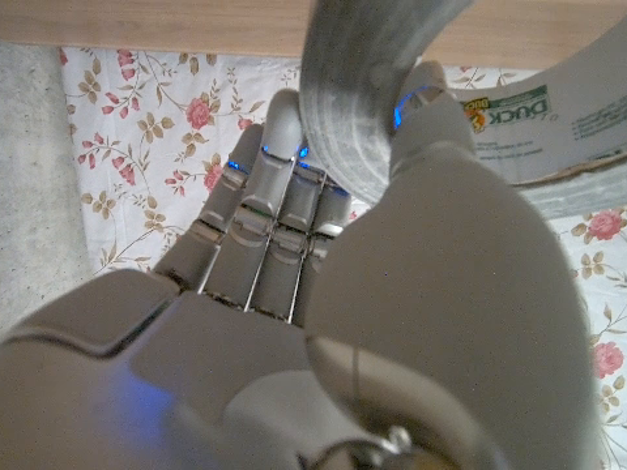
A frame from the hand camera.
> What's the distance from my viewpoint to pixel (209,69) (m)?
About 0.47m.
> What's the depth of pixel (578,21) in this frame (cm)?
About 38cm.
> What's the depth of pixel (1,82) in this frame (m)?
About 0.42m.
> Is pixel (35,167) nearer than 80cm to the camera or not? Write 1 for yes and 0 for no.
1
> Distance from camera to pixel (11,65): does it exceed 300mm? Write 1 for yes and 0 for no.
1
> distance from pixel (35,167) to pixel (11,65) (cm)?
About 16cm.
